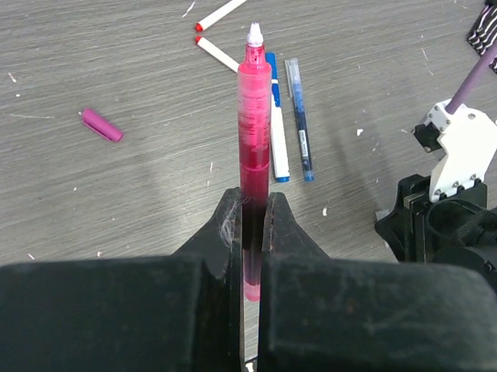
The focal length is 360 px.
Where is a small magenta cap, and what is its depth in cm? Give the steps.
Location: (93, 120)
Endpoints: (82, 112), (119, 139)
Span in the image = √((119 − 82)² + (139 − 112)²) = 46 px
Real span ≈ 4.2 cm
Distance from the camera = focal length × real span / span in the image = 360 × 4.2 / 46 = 32.9 cm
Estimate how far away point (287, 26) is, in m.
0.420
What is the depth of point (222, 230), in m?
0.099
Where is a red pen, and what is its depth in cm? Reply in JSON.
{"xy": [253, 94], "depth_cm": 9.6}
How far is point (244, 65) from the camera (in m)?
0.094
